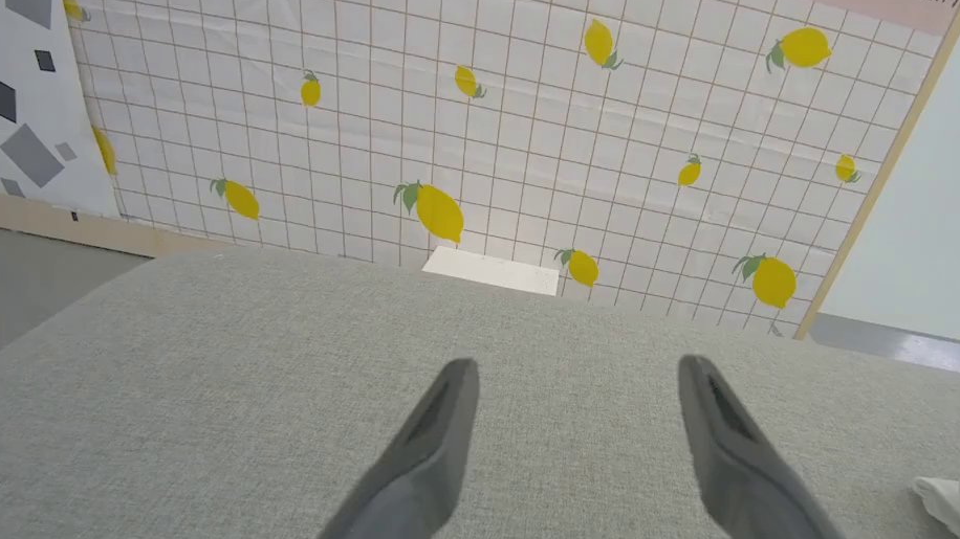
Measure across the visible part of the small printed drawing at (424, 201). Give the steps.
Physical size ≈ 12.3 cm
Edges: (404, 184), (460, 232)
Apparent size = sqrt((460 - 404)^2 + (232 - 184)^2) = 74 px
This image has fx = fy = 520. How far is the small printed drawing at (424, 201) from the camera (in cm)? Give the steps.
Distance = focal length * physical size / apparent size = 520 * 12.3 / 74 = 86.4 cm
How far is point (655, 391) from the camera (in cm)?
31.6
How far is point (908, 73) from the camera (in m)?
0.733
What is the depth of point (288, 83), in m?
0.792
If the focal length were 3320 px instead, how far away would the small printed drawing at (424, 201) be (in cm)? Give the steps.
Distance = focal length * physical size / apparent size = 3320 * 12.3 / 74 = 551.8 cm
